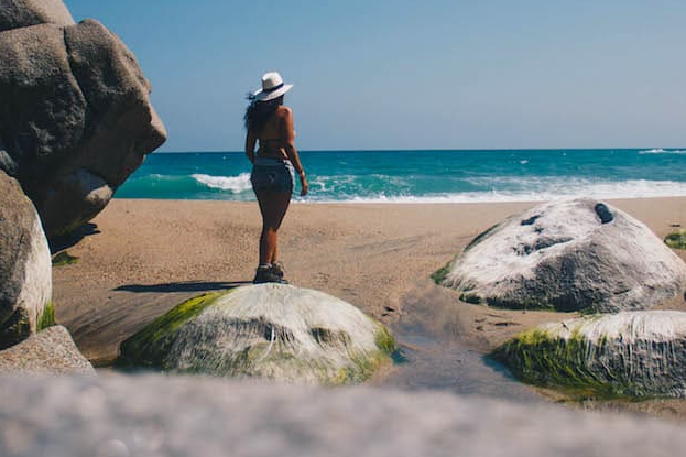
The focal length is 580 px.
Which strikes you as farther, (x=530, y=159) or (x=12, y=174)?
(x=530, y=159)

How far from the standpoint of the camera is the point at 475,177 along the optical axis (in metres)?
34.4

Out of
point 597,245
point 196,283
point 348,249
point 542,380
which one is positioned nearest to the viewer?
point 542,380

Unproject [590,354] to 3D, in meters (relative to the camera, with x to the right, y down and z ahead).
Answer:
(1.51, 0.77, 3.69)

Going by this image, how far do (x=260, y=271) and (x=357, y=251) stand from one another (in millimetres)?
2128

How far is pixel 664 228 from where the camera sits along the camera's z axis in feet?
26.4

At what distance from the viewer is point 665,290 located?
198 inches

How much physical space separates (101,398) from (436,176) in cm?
3491

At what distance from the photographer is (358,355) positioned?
375 centimetres

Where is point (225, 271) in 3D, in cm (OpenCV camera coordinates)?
(-139, 50, 679)

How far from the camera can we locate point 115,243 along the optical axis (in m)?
7.42

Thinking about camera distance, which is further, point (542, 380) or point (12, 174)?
point (12, 174)

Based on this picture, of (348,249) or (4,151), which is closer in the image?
(4,151)

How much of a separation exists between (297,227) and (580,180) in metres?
26.6

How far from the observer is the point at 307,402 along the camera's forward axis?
0.79m

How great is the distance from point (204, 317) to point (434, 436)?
325cm

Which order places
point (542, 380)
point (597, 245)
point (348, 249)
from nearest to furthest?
point (542, 380), point (597, 245), point (348, 249)

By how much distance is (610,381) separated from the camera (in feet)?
11.6

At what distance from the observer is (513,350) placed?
396cm

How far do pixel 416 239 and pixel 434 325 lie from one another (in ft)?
11.3

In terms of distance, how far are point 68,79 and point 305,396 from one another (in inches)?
212

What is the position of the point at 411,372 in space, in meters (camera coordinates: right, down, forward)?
(0.43, 0.91, 3.75)

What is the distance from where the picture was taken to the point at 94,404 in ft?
2.42
